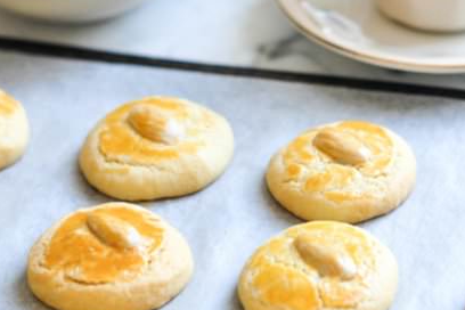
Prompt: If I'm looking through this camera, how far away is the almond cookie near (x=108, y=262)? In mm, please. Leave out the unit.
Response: 521

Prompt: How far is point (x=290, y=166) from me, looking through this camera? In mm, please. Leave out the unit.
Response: 558

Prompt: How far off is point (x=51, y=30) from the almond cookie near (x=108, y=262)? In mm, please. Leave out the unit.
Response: 163

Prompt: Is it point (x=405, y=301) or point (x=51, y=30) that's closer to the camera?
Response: point (x=405, y=301)

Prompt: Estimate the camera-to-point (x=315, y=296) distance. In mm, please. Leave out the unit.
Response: 508

